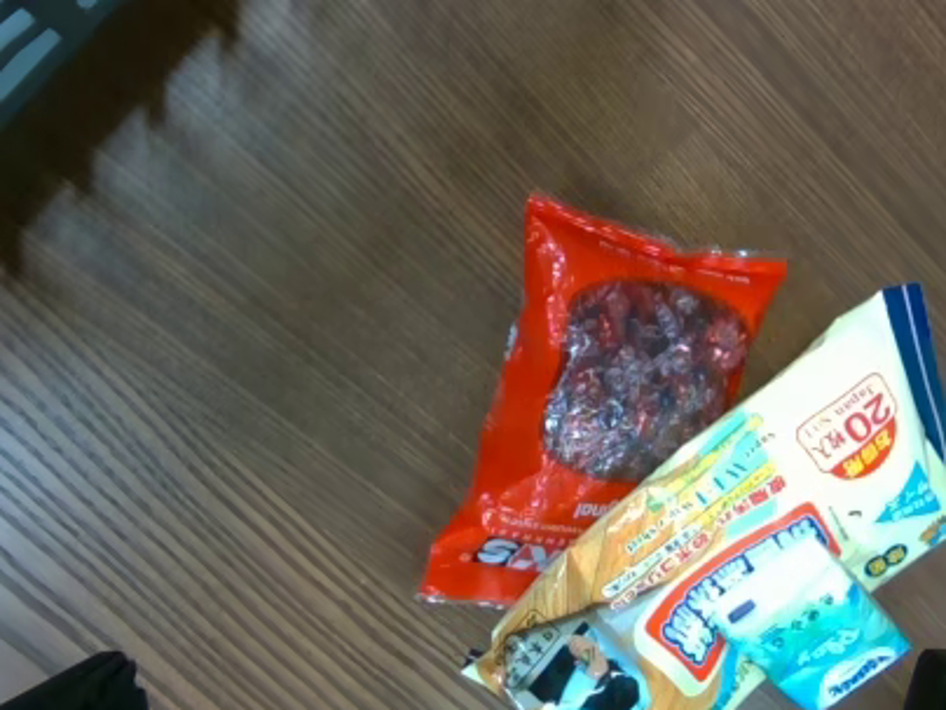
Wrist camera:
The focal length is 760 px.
Prompt: If the left and right halves of the photo were swapped, would the packet at column 823, row 467 end up in the right half?
Response: no

Prompt: During a right-to-left gripper sweep in the camera's view, is the packet at column 823, row 467 reached after or before the gripper's present spot?
Response: before

